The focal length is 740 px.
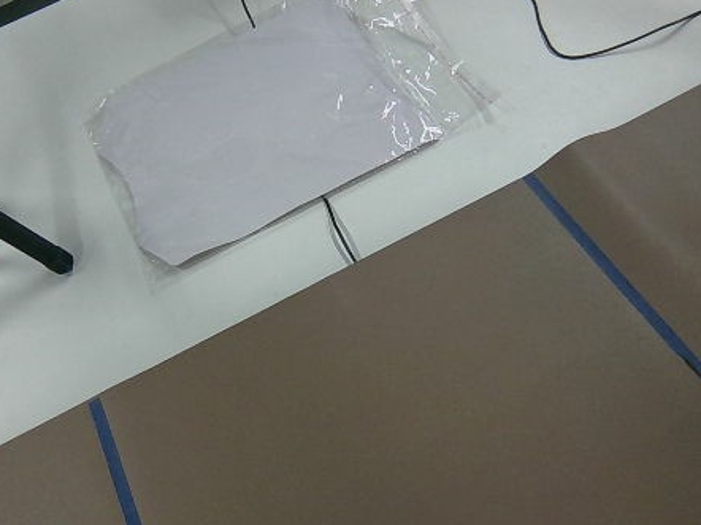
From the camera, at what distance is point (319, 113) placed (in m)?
0.851

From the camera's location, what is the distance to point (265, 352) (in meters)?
0.582

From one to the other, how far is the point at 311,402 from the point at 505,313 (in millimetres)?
163

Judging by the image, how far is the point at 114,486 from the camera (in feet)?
1.780

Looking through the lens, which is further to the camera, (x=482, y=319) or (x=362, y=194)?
(x=362, y=194)

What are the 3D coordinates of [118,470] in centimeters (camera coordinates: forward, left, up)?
(54.9, 17.5, -15.6)

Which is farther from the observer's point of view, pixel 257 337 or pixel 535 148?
pixel 535 148

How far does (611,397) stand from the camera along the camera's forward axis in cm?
51.4

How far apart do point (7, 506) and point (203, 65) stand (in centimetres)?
57.5

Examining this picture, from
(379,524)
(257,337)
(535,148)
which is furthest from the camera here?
(535,148)

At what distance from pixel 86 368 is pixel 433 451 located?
37.4 cm

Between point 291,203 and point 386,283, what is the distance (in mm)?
225

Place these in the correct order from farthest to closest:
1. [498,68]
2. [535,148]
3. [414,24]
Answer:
[414,24] > [498,68] > [535,148]

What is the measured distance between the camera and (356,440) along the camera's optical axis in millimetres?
530

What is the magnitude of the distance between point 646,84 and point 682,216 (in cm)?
27.6

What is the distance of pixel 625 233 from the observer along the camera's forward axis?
58.6 cm

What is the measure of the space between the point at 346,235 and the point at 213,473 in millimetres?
305

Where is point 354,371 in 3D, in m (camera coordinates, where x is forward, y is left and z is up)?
(0.559, -0.003, -0.084)

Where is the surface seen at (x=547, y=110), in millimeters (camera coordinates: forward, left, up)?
(809, -215, 165)

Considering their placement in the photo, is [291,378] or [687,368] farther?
[291,378]

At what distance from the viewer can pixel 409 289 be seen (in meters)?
0.591

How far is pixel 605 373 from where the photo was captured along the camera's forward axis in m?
0.524

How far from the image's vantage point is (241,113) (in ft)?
2.849
